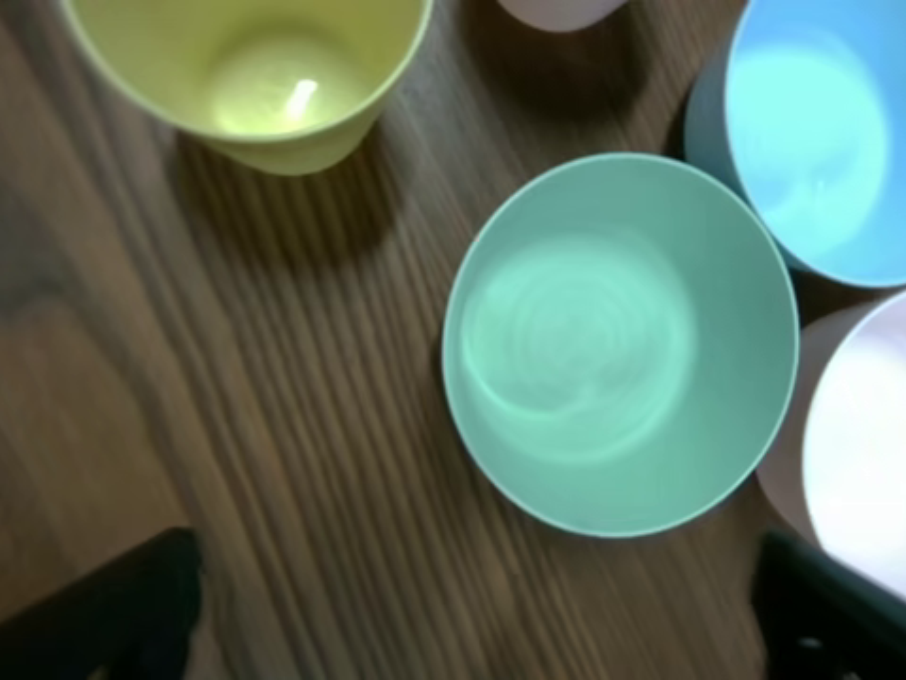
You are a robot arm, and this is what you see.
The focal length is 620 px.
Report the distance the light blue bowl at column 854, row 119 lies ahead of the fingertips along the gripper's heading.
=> about 8.0 inches
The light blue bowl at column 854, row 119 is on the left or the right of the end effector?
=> right
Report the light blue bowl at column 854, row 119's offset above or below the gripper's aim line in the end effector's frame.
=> up: 1.7 inches
